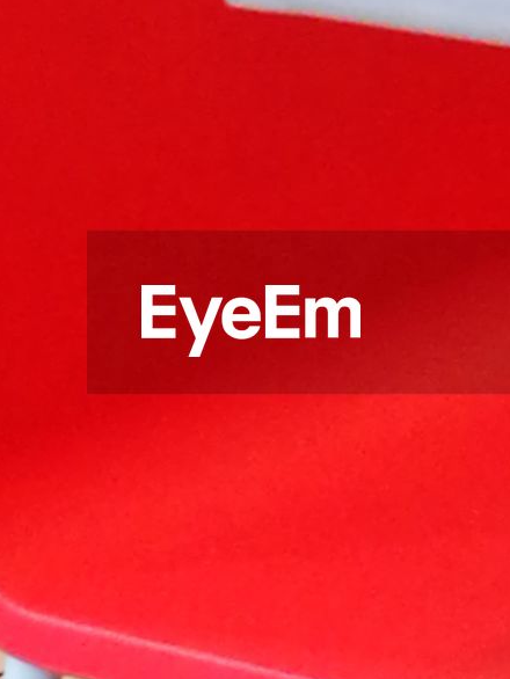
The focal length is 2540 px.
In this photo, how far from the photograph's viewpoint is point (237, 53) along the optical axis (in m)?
0.90

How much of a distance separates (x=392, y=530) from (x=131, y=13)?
20cm

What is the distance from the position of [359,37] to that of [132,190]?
0.14 meters

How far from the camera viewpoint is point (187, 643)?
732mm

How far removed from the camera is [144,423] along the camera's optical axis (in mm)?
869

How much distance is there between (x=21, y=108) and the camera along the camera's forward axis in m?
0.81

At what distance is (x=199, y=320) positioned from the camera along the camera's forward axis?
0.90m

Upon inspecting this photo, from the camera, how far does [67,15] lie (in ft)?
2.72

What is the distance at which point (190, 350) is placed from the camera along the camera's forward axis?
90 cm

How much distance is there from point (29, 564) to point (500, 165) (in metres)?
0.31

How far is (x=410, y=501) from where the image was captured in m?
0.83

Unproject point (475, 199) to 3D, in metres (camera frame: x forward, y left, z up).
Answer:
(0.99, -0.09, 0.05)

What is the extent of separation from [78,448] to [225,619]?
0.12 meters

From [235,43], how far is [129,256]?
3.7 inches

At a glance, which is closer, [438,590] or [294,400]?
[438,590]

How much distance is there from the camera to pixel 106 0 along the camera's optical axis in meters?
0.85

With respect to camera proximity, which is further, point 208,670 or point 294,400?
point 294,400

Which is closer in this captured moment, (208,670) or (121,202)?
(208,670)

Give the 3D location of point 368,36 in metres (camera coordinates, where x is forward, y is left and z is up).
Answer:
(0.96, -0.04, 0.11)

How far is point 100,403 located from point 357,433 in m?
0.09

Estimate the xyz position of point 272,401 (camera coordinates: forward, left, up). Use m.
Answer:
(0.91, -0.01, -0.02)
